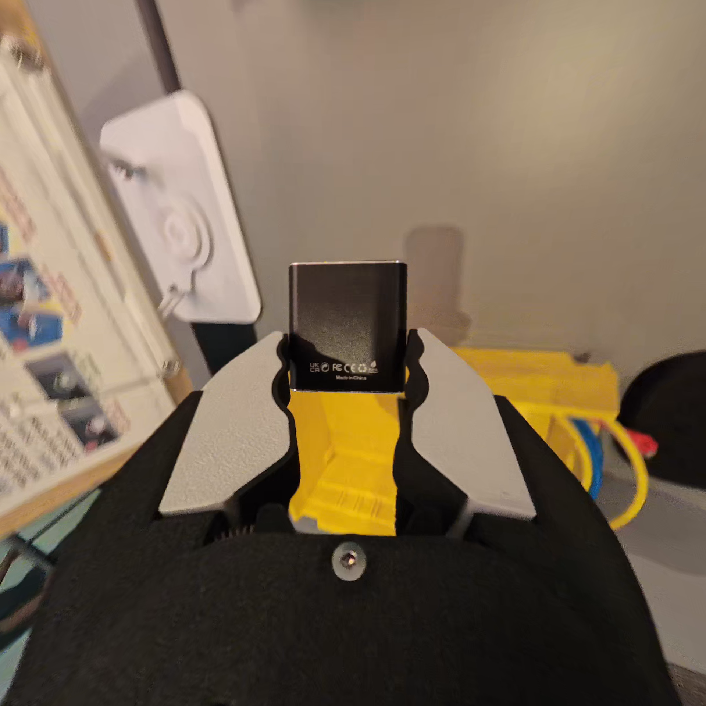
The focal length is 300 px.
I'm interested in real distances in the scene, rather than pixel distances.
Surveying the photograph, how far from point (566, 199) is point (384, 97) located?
0.152m

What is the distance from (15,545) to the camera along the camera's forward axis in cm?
242.7

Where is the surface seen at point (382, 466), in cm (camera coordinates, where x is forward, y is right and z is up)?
(41.0, 4.1, -15.7)

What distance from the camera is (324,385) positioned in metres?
0.132

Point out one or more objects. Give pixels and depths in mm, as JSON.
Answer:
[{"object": "yellow bin", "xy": [535, 378], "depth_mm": 221}, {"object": "switch", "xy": [346, 324], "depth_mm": 128}, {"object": "grey table", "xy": [496, 153], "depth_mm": 213}]

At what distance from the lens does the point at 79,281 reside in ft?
0.667

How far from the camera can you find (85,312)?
8.25 inches

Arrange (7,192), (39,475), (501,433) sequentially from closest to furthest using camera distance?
(501,433), (7,192), (39,475)

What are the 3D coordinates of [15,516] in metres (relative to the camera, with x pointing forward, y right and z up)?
(0.212, -0.241, -0.117)

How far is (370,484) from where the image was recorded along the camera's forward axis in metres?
0.392

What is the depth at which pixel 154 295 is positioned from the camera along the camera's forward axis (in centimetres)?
42.8

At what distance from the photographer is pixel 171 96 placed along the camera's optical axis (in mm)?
278

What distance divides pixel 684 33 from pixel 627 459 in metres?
0.301

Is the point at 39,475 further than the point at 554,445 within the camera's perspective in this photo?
No

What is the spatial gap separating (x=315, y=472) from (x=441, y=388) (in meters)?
0.349

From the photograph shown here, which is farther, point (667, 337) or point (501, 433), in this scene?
point (667, 337)

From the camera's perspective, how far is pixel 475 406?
8.7 centimetres

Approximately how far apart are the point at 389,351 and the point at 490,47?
0.217 m
